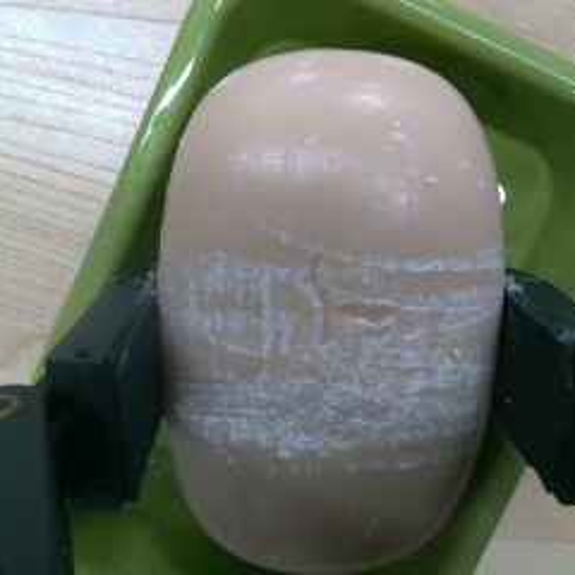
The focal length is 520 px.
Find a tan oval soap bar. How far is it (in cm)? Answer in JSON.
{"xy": [331, 235], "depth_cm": 6.9}
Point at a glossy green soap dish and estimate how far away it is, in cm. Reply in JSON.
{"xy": [569, 137], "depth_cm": 10.2}
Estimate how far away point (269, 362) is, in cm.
7.4
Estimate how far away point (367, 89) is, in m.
0.071
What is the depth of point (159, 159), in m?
0.089
